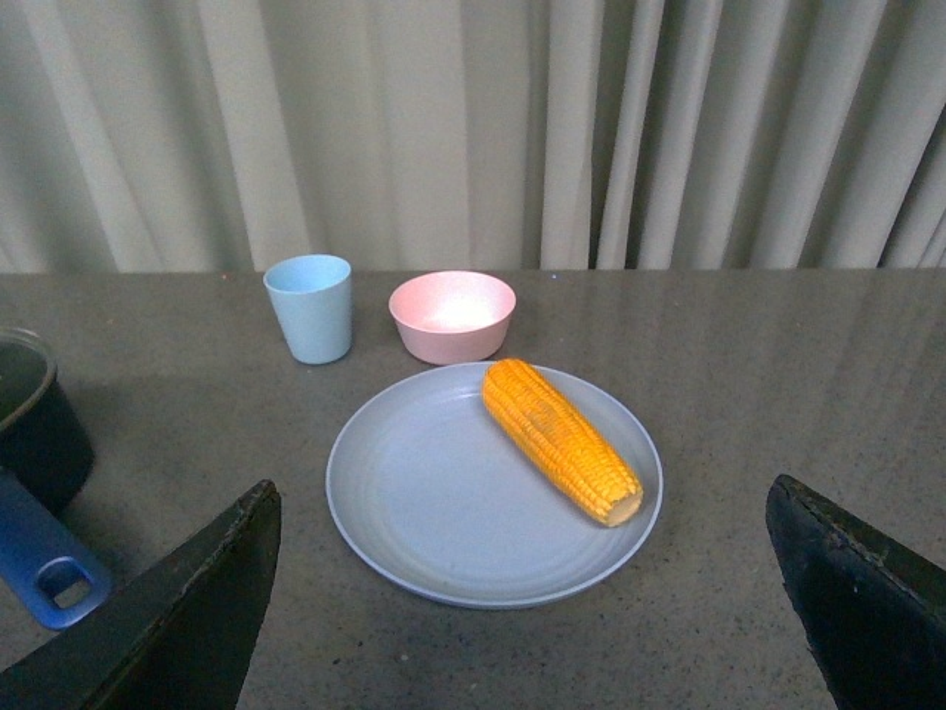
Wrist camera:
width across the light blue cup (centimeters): 6.7
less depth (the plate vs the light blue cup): plate
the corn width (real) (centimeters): 4.6
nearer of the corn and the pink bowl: corn
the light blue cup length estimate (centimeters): 10.5
